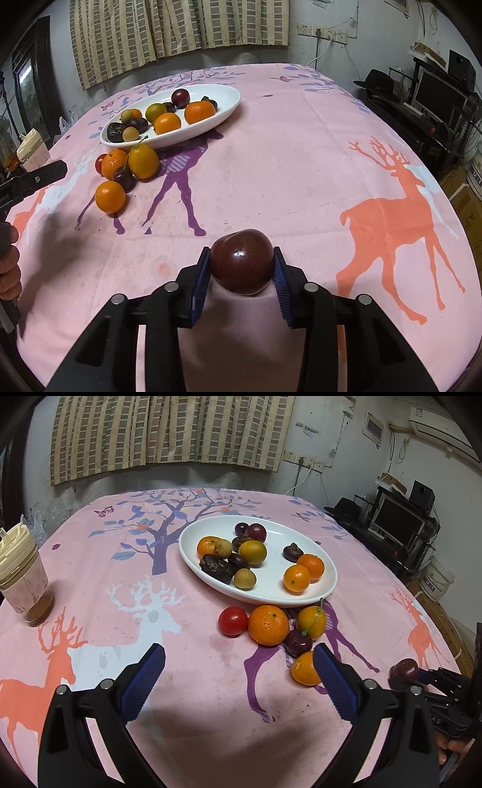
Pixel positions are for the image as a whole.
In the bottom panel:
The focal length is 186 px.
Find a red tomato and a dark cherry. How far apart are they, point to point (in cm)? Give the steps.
Red tomato: pixel (232, 621), depth ≈ 18.2 cm
Dark cherry: pixel (298, 643), depth ≈ 17.4 cm
Difference in the image plane ≈ 6.9 cm
Depth difference = 18.2 - 17.4 = 0.8 cm
Total distance = √(difference in the image plane² + depth difference²) = √(6.9² + 0.8²) = 6.9 cm
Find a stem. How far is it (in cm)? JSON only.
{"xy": [317, 615], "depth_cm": 18.3}
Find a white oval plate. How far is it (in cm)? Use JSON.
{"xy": [326, 588], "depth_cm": 23.9}
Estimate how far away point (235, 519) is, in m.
0.36
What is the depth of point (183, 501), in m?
0.47
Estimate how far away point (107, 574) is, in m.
0.22
